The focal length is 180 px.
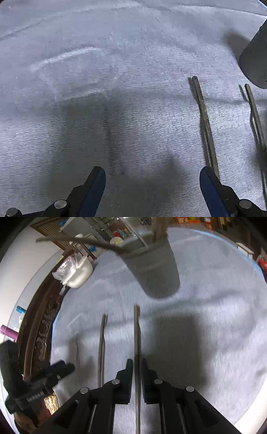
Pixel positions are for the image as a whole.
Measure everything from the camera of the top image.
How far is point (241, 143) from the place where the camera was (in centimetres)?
18.1

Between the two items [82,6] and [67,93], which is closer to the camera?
[67,93]

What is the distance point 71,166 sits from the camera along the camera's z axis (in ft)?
0.53

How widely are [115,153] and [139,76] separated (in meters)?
0.10

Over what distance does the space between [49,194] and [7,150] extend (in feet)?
0.24

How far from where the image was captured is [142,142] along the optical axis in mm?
176

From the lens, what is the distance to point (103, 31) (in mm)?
251

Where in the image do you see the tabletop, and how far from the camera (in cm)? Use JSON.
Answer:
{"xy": [94, 71], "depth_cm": 21.6}

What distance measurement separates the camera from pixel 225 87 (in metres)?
0.22

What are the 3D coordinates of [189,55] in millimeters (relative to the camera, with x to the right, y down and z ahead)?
(81, -79, 242)

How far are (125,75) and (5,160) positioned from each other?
0.18 m

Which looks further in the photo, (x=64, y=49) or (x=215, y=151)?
(x=64, y=49)

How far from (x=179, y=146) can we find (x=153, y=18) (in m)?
0.22

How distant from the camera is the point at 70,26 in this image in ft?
0.84

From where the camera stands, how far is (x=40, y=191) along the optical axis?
0.14m

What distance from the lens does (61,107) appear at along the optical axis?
0.19m

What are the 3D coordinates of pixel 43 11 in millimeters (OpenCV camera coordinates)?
(-181, -195, 278)

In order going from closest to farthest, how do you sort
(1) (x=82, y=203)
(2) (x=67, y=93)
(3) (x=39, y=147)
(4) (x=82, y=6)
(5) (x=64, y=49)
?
(1) (x=82, y=203) → (3) (x=39, y=147) → (2) (x=67, y=93) → (5) (x=64, y=49) → (4) (x=82, y=6)
